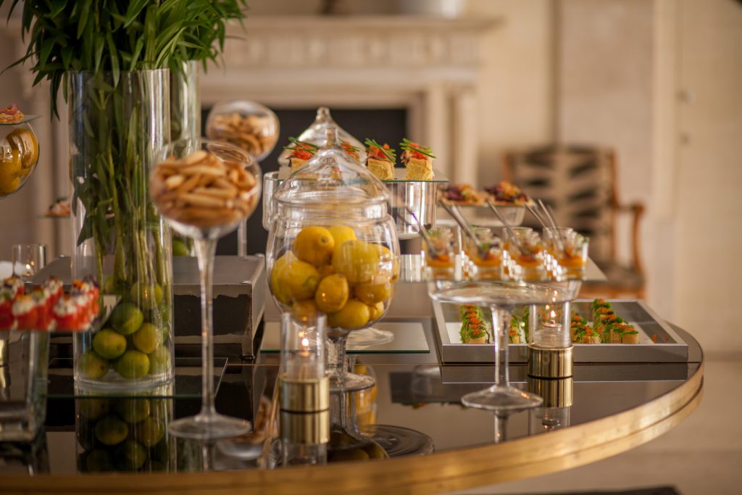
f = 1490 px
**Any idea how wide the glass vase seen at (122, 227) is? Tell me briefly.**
The width of the glass vase seen at (122, 227) is 0.13m.

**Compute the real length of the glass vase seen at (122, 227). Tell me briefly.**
At its longest, the glass vase seen at (122, 227) measures roughly 0.44m.

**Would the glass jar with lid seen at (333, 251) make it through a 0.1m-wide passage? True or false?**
false

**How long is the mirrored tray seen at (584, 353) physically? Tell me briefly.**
The maximum extent of the mirrored tray seen at (584, 353) is roughly 0.38m.

